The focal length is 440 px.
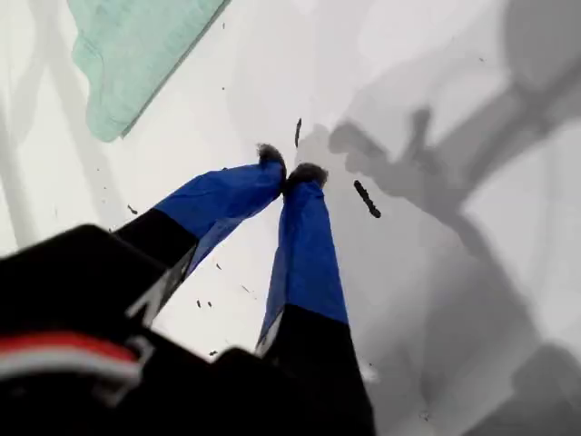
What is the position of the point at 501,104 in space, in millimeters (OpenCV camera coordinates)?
(62, -33, 130)

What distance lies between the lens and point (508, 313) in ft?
0.454

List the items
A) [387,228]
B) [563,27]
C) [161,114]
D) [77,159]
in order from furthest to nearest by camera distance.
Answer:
[77,159] > [161,114] > [387,228] > [563,27]

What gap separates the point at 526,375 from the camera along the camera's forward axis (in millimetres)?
138

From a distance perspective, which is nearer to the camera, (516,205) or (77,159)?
(516,205)

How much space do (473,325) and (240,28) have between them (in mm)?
152

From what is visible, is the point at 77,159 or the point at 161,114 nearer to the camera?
the point at 161,114

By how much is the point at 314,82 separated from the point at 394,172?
49 mm

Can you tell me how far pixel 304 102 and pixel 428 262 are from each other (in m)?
0.079

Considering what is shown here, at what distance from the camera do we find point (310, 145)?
0.180 meters

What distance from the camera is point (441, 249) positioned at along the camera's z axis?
0.490 feet

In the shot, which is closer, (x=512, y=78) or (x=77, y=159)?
(x=512, y=78)

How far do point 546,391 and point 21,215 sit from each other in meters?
0.466

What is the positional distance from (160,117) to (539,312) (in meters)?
0.204

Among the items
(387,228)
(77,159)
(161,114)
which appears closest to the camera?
(387,228)

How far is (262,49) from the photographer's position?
0.622 ft

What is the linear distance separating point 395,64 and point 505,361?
0.337 ft

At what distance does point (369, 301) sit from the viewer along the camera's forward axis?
172mm

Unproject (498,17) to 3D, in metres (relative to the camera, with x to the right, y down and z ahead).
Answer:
(0.060, -0.057, 0.127)

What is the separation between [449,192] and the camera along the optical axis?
14.4cm

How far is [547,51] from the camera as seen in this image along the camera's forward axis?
12.0cm

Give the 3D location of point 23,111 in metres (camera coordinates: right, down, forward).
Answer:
(-0.237, -0.096, 0.403)

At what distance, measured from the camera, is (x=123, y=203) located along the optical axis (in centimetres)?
29.9
